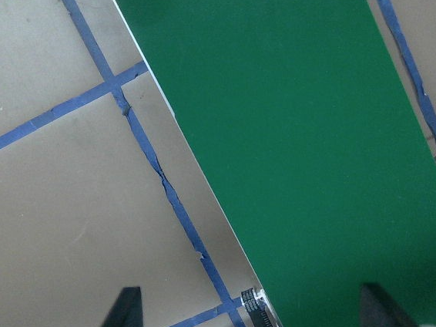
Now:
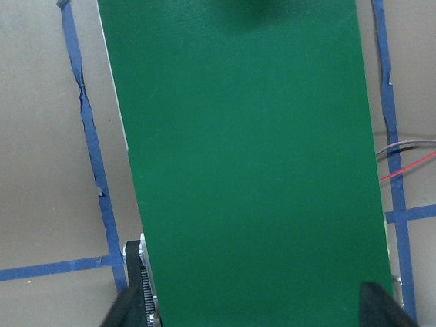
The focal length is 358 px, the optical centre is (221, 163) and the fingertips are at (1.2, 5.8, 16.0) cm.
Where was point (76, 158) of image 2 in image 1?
[173, 232]
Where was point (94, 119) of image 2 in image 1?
[179, 197]
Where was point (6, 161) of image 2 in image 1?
[116, 251]
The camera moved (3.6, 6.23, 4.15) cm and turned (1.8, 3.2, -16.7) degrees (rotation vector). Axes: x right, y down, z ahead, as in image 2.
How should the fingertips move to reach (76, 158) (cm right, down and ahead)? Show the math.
In image 1: (173, 232)
Lens distortion: small
Corrected for the turn = (173, 232) rotated by (-1.8, -3.2, 16.7) degrees = (133, 224)
Disparity in y = 224 - 158 = 66 px
Pixels from centre = 224 - 163 = 61 px
Depth = (focal length * move down - pixels from centre * move ahead) / disparity = (358 * 6.23 - 61 * 4.15) / 66 = (2230.34 - 253.15) / 66 = 1977.19 / 66 = 30.0 cm
Right of the camera = (x - centre x) * depth / focal length = (76 - 221) * 30.0 / 358 = -12.2 cm
Down from the camera = (y - centre y) * depth / focal length = (158 - 163) * 30.0 / 358 = -0.4 cm
From the fingertips = (right, down, depth) - fingertips = (-12.2, -0.4, 30.0) - (1.2, 5.8, 16.0) = (-13.4, -6.2, 14.0) cm
Between the fingers? no
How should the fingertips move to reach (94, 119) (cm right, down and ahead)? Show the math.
In image 1: (179, 197)
Lens distortion: small
Corrected for the turn = (179, 197) rotated by (-1.8, -3.2, 16.7) degrees = (149, 192)
Disparity in y = 192 - 119 = 73 px
Pixels from centre = 192 - 163 = 29 px
Depth = (focal length * move down - pixels from centre * move ahead) / disparity = (358 * 6.23 - 29 * 4.15) / 73 = (2230.34 - 120.35) / 73 = 2109.99 / 73 = 28.9 cm
Right of the camera = (x - centre x) * depth / focal length = (94 - 221) * 28.9 / 358 = -10.3 cm
Down from the camera = (y - centre y) * depth / focal length = (119 - 163) * 28.9 / 358 = -3.6 cm
From the fingertips = (right, down, depth) - fingertips = (-10.3, -3.6, 28.9) - (1.2, 5.8, 16.0) = (-11.5, -9.4, 12.9) cm
Between the fingers? no
